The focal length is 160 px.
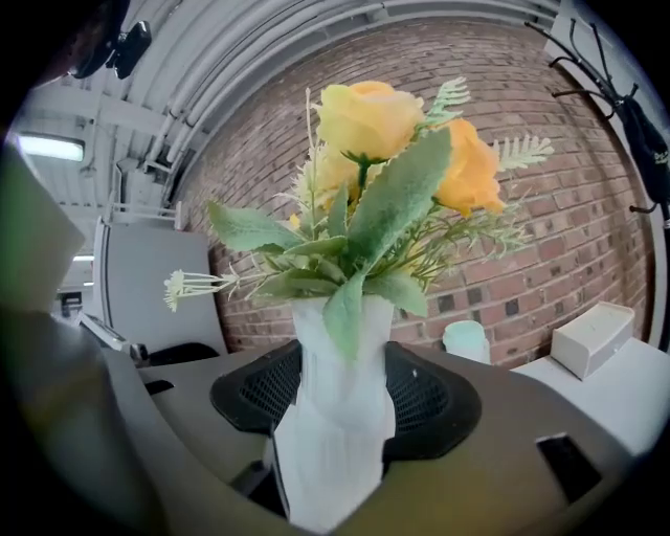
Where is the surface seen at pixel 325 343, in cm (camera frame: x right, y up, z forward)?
(-0.8, -4.3, 8.2)

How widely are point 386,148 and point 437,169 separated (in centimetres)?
2.4

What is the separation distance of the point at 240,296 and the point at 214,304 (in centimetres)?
16.4

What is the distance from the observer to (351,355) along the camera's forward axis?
70mm

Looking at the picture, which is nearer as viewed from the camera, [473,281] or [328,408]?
[328,408]

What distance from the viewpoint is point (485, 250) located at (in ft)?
1.00

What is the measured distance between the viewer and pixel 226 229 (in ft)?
0.24

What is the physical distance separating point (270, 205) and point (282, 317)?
1.437 feet

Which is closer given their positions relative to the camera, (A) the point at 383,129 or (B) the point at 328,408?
(A) the point at 383,129

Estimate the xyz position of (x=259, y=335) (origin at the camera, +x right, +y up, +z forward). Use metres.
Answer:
(-0.356, -0.306, 0.626)

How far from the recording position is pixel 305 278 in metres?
0.08

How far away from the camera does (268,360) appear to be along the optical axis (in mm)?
64

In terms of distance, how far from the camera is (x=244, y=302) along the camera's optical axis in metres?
0.66

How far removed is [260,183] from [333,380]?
75.5cm

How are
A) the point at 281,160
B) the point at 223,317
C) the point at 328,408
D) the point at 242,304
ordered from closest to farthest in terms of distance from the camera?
1. the point at 328,408
2. the point at 281,160
3. the point at 242,304
4. the point at 223,317

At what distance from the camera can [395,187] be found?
6.4 centimetres

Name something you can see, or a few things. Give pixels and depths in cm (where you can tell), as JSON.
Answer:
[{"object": "white box", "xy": [592, 335]}, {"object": "white vase", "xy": [339, 408], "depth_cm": 7.8}, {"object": "pale cup", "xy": [465, 340], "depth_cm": 24.9}, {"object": "flowers", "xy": [385, 154], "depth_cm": 6.3}]

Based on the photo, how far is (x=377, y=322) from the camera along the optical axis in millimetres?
85
